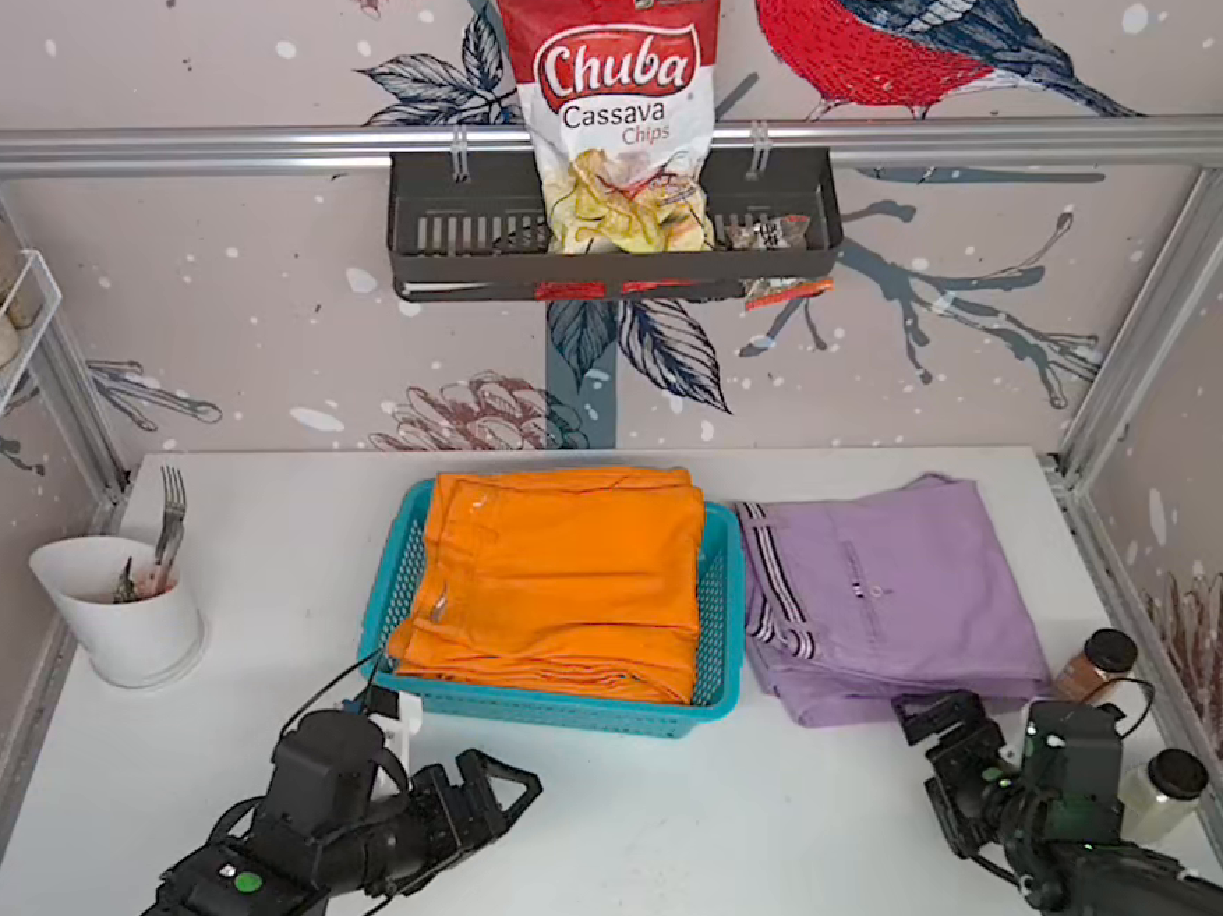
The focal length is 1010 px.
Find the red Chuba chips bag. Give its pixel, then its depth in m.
(626, 147), 0.851 m
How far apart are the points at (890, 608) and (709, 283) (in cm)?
39.8
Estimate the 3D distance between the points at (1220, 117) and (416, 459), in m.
0.896
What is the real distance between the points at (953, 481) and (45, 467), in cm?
105.1
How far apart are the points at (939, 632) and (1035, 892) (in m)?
0.396
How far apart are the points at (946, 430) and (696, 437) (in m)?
0.309
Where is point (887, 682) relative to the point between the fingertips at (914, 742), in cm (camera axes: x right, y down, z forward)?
0.9, -4.2, 9.8
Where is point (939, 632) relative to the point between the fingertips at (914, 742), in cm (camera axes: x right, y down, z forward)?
6.7, -9.2, 11.3
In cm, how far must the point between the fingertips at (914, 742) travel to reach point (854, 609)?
16.9
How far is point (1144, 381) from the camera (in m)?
1.147
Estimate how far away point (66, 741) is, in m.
1.015
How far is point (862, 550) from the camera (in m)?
1.120
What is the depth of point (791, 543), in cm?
114.0
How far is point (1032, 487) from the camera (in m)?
1.219
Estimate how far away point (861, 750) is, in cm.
100.4
